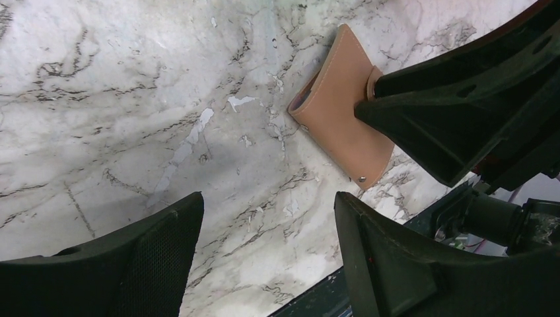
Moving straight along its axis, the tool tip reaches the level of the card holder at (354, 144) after 6.7 centimeters.
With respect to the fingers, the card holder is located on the right.
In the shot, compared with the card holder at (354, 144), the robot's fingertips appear lower.
